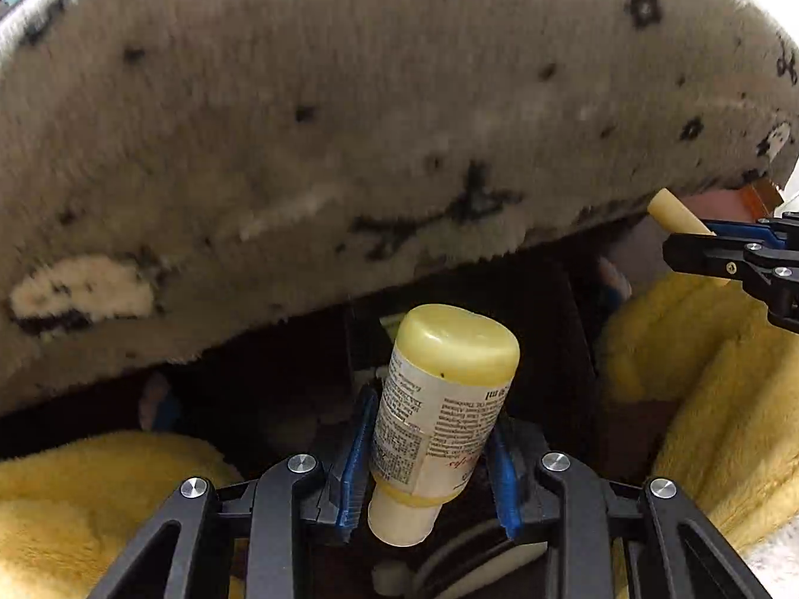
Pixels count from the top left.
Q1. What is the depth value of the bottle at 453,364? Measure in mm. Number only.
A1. 79

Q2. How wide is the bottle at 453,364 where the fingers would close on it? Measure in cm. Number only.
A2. 2.9

